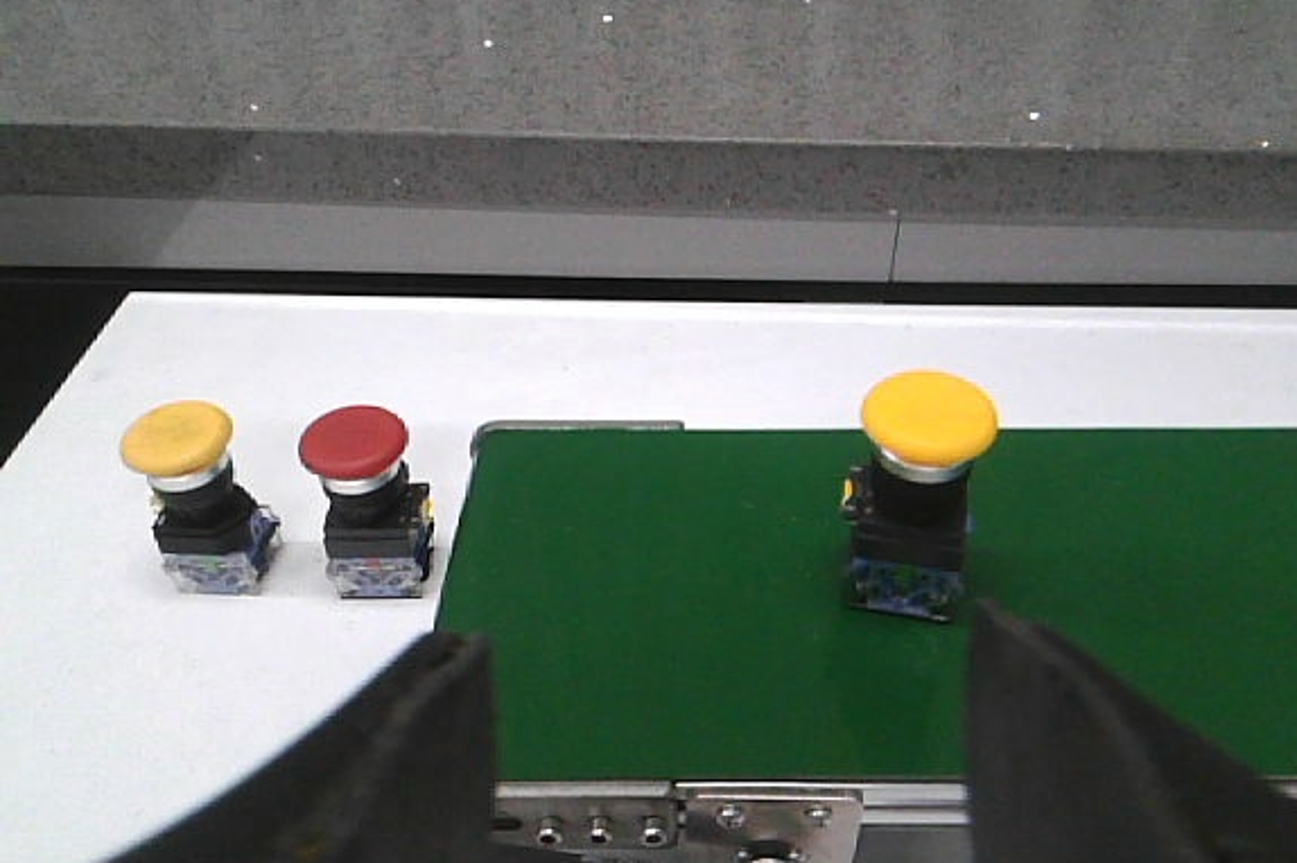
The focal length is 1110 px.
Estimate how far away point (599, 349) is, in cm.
56.9
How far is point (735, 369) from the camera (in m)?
0.558
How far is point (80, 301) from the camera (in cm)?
61.7
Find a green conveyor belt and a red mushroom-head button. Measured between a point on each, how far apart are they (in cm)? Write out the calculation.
Green conveyor belt: at (1252, 574), depth ≈ 36.5 cm
Red mushroom-head button: at (353, 443), depth ≈ 40.1 cm
Gap in the image plane ≈ 30.9 cm
Depth gap = 40.1 − 36.5 = 3.6 cm
Total distance = √(gap in the image plane² + depth gap²) = √(30.9² + 3.6²) = 31.1 cm
